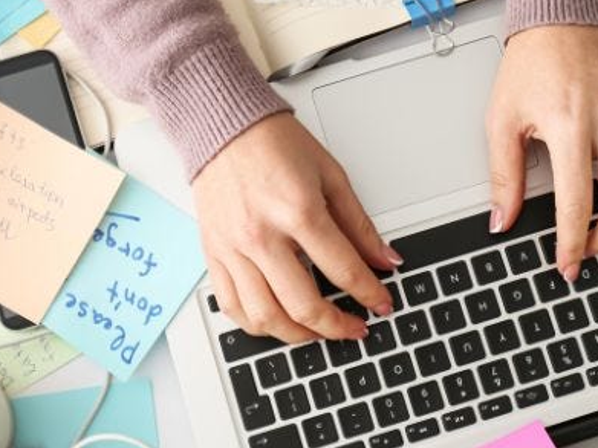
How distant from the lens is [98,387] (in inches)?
26.5

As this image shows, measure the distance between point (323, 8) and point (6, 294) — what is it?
0.30 metres

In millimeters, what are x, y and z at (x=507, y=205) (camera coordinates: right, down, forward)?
(139, -12, 599)

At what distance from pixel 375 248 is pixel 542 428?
0.53 feet

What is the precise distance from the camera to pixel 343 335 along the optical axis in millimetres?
600

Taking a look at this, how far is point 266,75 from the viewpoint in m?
0.66

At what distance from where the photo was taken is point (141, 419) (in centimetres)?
67

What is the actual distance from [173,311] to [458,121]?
0.24 meters

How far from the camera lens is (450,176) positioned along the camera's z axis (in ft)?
2.03

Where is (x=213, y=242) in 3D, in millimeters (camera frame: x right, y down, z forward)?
(-57, 12, 618)

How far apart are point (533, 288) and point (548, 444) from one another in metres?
0.10

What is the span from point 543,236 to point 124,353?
304 mm

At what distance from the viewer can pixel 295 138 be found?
61 centimetres

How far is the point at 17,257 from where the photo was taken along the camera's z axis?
67 cm

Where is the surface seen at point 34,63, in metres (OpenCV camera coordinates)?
(-0.19, -0.12, 0.68)

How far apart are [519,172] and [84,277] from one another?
0.32 m

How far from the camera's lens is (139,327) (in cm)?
65

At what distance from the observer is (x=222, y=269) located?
2.03 ft
